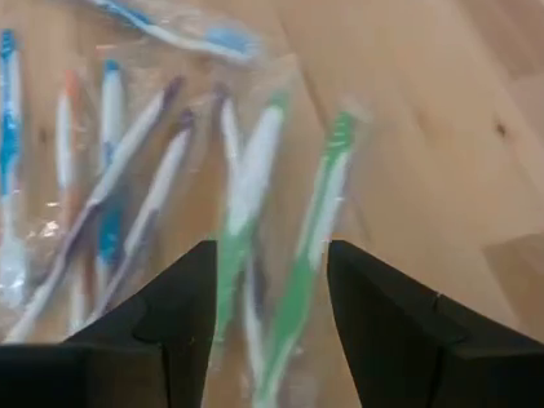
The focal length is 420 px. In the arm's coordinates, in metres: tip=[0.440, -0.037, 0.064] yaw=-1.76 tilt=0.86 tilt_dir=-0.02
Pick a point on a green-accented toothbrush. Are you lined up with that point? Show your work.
Green-accented toothbrush: at (330, 182)
Where the gripper would land if lowered straight down: (300, 306)
Gap right in the picture ≈ 0.017 m
Gap up in the picture ≈ 0.055 m
Picture right, in the arm's axes = (cos(yaw), sin(yaw)) = (cos(-1.76), sin(-1.76)) = (-0.188, -0.982)
Picture up, in the arm's axes = (-sin(yaw), cos(yaw)) = (0.982, -0.188)
Move = gap right * picture right + gap up * picture up = 0.017 * (-0.188, -0.982) + 0.055 * (0.982, -0.188) = (0.051, -0.027) m
Target = tip + move = (0.440, -0.037) + (0.051, -0.027) = (0.491, -0.064) m
Length of the move = sqrt(0.051^2 + (-0.027)^2) = 0.058 m
Lined up (within 0.02 m)? 0.058 >= 0.02, so no
